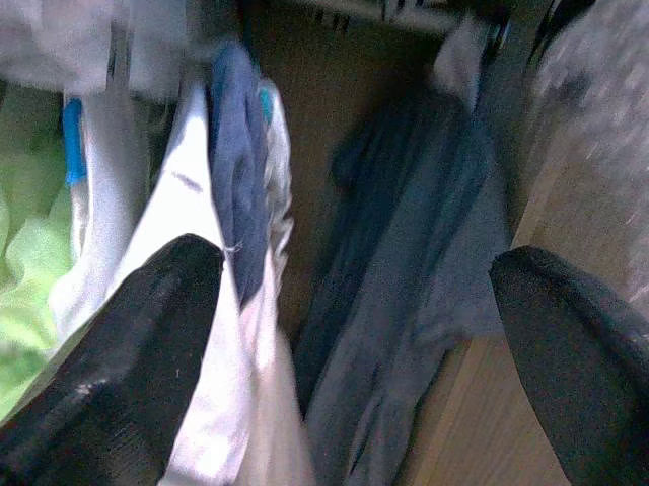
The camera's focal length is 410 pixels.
Relative to the camera, the surface at (462,327) sits at a depth of 30.6 centimetres.
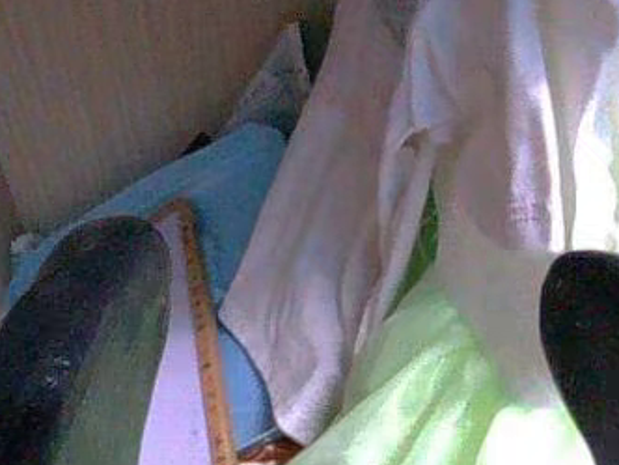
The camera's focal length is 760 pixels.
Relative to the camera, the surface at (232,421) sits at a depth of 50.6 centimetres.
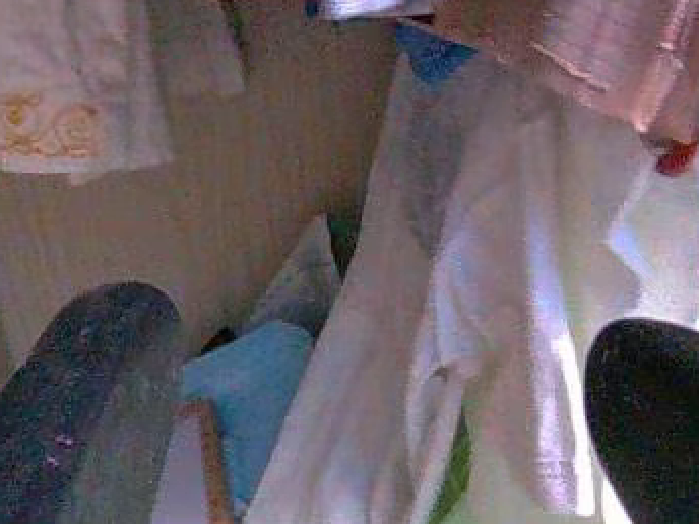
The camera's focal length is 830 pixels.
Relative to the camera, the surface at (657,309) sits at a depth of 25.5 centimetres.
